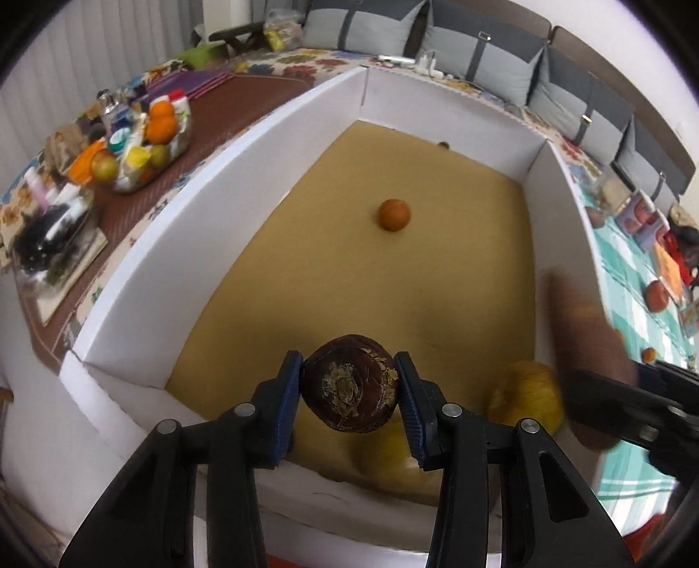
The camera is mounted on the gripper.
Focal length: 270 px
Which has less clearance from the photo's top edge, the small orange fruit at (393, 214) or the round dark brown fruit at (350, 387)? The small orange fruit
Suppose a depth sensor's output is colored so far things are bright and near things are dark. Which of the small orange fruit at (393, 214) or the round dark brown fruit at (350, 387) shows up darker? The round dark brown fruit
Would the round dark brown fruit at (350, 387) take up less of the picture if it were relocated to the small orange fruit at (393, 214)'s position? Yes
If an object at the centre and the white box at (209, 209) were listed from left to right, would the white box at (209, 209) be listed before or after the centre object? Before
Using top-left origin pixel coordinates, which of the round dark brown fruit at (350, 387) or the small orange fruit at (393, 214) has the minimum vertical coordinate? The small orange fruit
